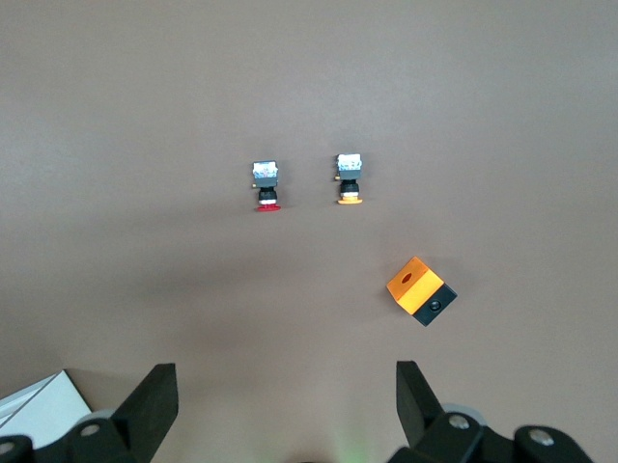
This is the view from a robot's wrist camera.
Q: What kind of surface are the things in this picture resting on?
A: They are resting on a plain, smooth greyish-beige surface.
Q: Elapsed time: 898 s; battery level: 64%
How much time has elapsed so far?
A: The elapsed time is 898 s.
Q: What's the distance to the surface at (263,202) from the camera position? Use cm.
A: 57.8
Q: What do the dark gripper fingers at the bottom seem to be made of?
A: Black plastic or painted metal
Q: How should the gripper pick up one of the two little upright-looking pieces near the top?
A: Gently, by its sides
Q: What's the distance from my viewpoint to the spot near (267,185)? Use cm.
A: 57.6
